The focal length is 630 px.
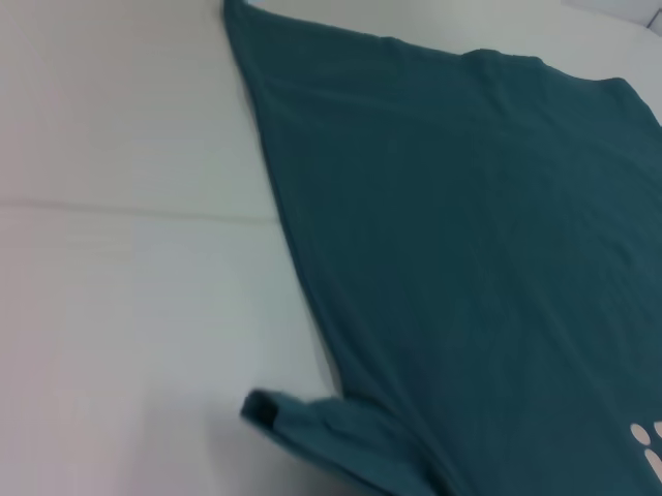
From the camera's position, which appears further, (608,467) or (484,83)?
(484,83)

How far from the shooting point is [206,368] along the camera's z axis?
0.30 m

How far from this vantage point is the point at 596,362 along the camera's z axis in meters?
0.40

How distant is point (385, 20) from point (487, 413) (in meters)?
0.51

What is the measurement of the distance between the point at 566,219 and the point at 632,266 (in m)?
0.06

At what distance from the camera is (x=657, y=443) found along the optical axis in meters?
0.37

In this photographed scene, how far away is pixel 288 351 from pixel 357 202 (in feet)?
0.49

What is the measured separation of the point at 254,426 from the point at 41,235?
149mm

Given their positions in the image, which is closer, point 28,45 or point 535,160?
point 28,45

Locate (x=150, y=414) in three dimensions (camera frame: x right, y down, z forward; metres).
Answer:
(-0.076, 0.071, 0.277)

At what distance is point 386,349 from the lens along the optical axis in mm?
349

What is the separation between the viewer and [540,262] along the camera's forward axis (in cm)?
46.5

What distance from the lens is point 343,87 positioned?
1.828 ft

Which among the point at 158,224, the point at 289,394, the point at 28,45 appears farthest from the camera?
the point at 28,45

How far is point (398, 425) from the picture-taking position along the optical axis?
31.6 cm

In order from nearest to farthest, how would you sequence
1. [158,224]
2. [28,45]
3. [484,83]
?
[158,224]
[28,45]
[484,83]

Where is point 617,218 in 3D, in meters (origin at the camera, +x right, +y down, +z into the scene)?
(0.256, -0.029, 0.556)

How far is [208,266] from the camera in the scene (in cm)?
35.0

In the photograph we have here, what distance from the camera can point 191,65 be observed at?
1.623ft

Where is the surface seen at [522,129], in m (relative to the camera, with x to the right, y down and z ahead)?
(0.194, -0.120, 0.620)

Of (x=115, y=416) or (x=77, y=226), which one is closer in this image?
(x=115, y=416)

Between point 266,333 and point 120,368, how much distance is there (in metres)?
0.08

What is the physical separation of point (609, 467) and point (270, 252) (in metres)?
0.22
